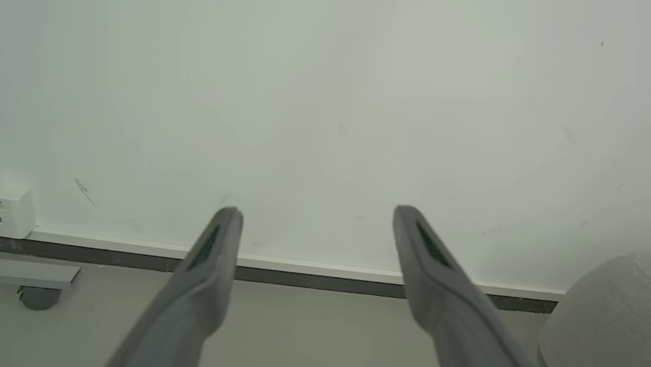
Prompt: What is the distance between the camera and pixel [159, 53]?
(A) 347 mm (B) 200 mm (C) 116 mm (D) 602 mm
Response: (D) 602 mm

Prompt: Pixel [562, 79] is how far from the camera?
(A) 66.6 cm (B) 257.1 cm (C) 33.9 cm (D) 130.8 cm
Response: (A) 66.6 cm

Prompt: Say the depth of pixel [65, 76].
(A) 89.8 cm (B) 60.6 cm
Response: (B) 60.6 cm

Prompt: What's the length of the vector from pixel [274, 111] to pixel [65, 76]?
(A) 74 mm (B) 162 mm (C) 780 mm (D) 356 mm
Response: (D) 356 mm

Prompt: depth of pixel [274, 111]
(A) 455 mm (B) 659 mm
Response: (B) 659 mm

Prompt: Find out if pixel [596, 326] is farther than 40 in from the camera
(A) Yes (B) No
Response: (B) No

